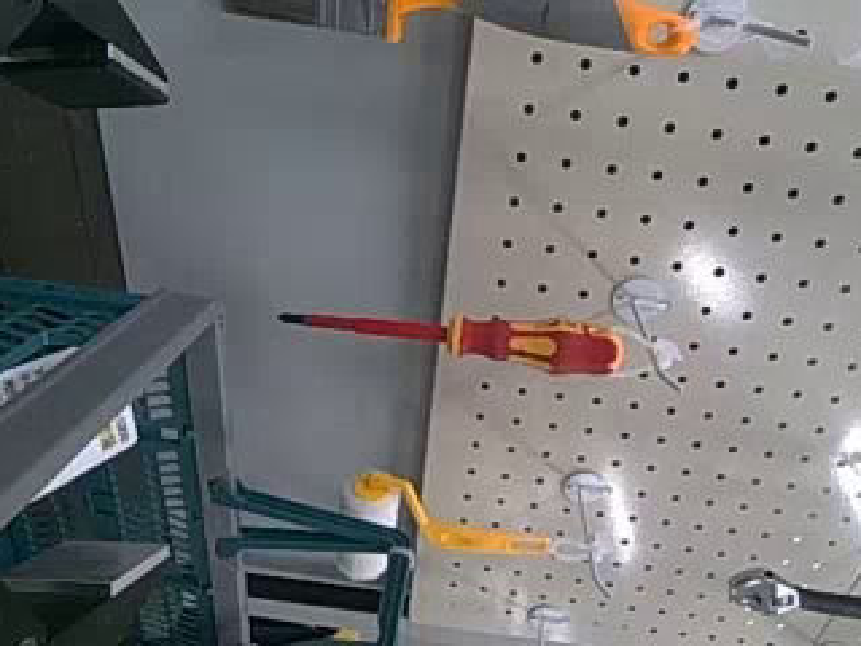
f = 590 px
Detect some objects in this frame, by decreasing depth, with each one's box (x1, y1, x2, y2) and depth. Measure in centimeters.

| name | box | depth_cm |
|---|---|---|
| white pegboard hook | [527, 603, 570, 646] | 56.9 |
| white pegboard hook | [562, 471, 613, 598] | 48.8 |
| yellow hand tool | [355, 471, 552, 557] | 41.6 |
| white cylinder | [336, 479, 401, 581] | 41.5 |
| white pegboard hook | [611, 277, 681, 393] | 40.7 |
| red and yellow screwdriver | [280, 315, 624, 377] | 33.1 |

